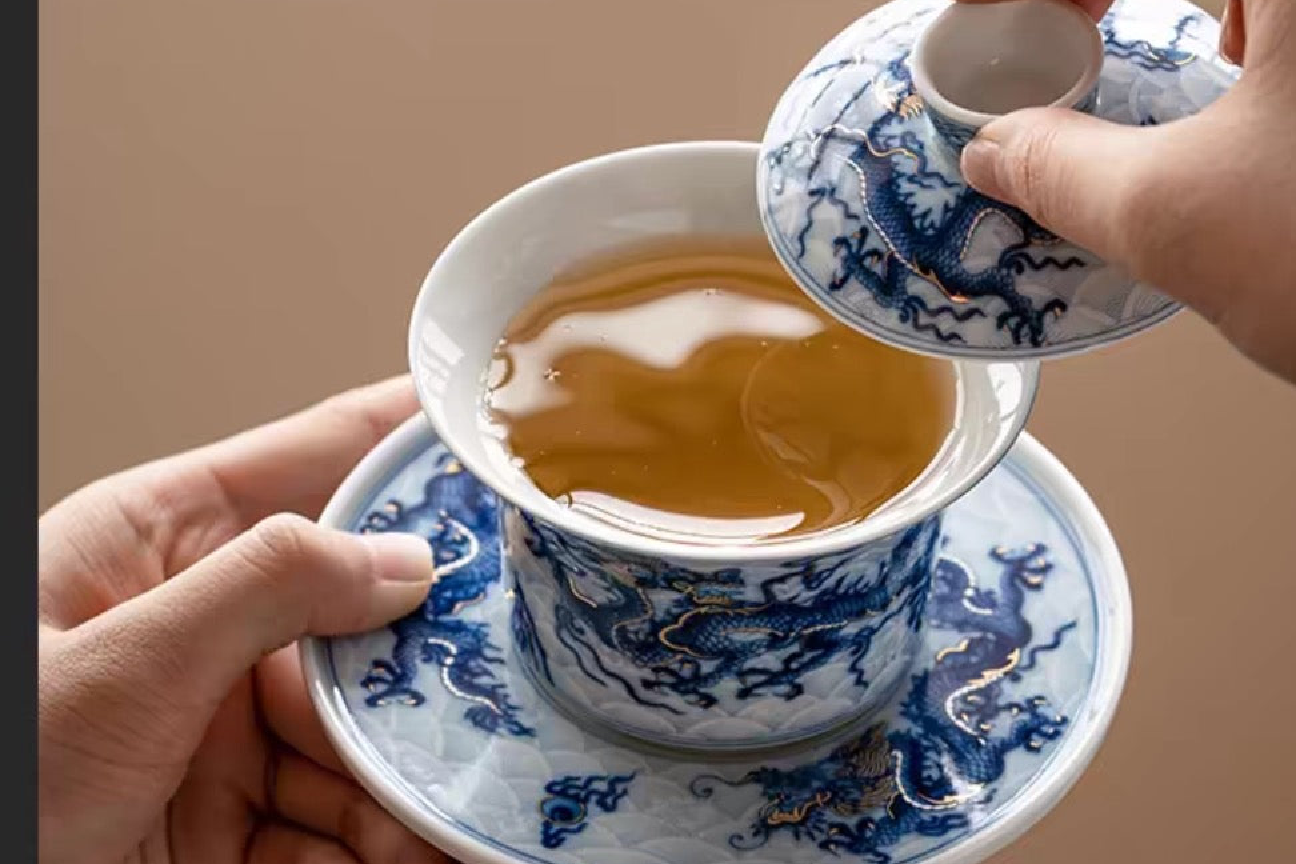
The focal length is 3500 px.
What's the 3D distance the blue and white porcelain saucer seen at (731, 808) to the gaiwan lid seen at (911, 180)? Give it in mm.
The Euclidean distance from the blue and white porcelain saucer seen at (731, 808) to the gaiwan lid seen at (911, 180) measures 101 millimetres.

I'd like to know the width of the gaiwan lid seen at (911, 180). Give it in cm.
To grasp the gaiwan lid seen at (911, 180), the gripper must open about 7.0 centimetres.

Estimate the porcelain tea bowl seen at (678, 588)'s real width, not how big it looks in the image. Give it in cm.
The span of the porcelain tea bowl seen at (678, 588) from edge to edge is 9.7 centimetres.

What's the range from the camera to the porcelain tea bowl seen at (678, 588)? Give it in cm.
The z-distance from the camera to the porcelain tea bowl seen at (678, 588) is 51.1 centimetres.

